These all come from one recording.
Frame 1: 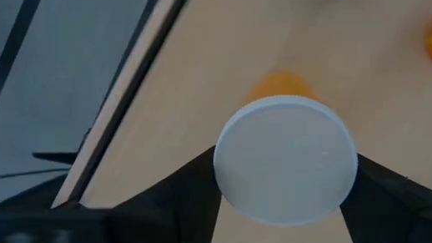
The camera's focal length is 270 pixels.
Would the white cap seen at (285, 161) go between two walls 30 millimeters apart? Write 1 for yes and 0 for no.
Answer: 0
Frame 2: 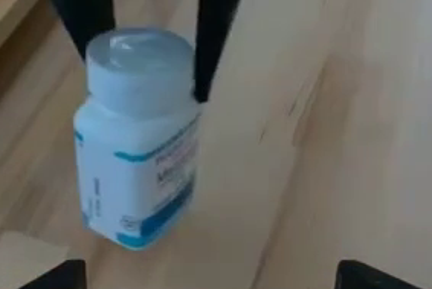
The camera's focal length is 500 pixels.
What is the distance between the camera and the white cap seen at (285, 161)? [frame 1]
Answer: 80 millimeters
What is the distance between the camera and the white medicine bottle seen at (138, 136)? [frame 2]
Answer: 180 millimeters
